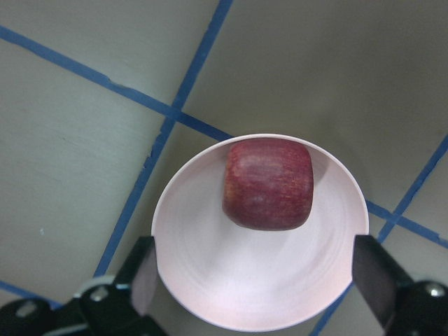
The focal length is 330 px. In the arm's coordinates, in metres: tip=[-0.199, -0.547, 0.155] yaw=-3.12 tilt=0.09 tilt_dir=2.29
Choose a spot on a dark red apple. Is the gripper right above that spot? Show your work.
Dark red apple: pixel (268, 180)
Going straight down, the gripper lands at: (242, 191)
Gap right in the image ≈ 0.018 m
Gap up in the image ≈ 0.009 m
Image right, in the arm's axes = (cos(yaw), sin(yaw)) = (cos(-3.12), sin(-3.12)) = (-1.000, -0.022)
Image up, in the arm's axes = (-sin(yaw), cos(yaw)) = (0.022, -1.000)
Move = gap right × image right + gap up × image up = 0.018 × (-1.000, -0.022) + 0.009 × (0.022, -1.000) = (-0.018, -0.009) m
New position = tip + move = (-0.199, -0.547) + (-0.018, -0.009) = (-0.217, -0.556) m
Length of the move = √((-0.018)² + (-0.009)²) = 0.02012 m
Lined up (within 0.02 m)? 0.02012 ≥ 0.02, so no
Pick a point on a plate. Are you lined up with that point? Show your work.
Plate: pixel (243, 279)
Going straight down, the gripper lands at: (242, 191)
Gap right in the image ≈ 0.004 m
Gap up in the image ≈ -0.120 m
Image right, in the arm's axes = (cos(yaw), sin(yaw)) = (cos(-3.12), sin(-3.12)) = (-1.000, -0.022)
Image up, in the arm's axes = (-sin(yaw), cos(yaw)) = (0.022, -1.000)
Move = gap right × image right + gap up × image up = 0.004 × (-1.000, -0.022) + (-0.120) × (0.022, -1.000) = (-0.007, 0.120) m
New position = tip + move = (-0.199, -0.547) + (-0.007, 0.120) = (-0.206, -0.427) m
Length of the move = √((-0.007)² + 0.120²) = 0.120 m
Lined up (within 0.02 m)? 0.120 ≥ 0.02, so no
